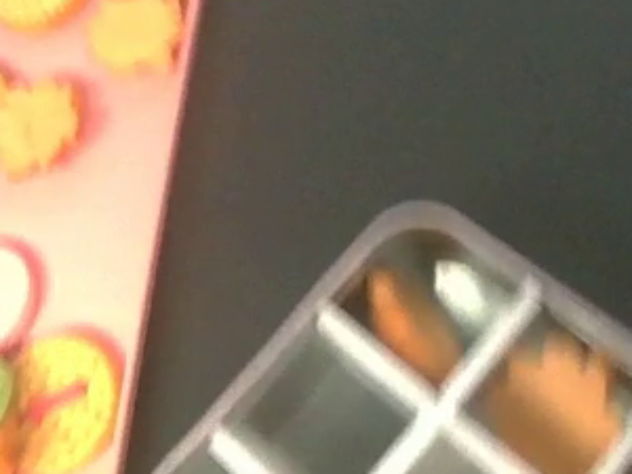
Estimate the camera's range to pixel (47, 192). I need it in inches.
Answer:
14.2 in
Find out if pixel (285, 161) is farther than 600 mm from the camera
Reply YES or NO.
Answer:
NO
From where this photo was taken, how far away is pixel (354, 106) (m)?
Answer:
0.347 m
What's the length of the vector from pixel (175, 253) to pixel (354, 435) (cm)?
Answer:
9.6 cm
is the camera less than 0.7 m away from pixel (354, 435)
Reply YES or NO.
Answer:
YES
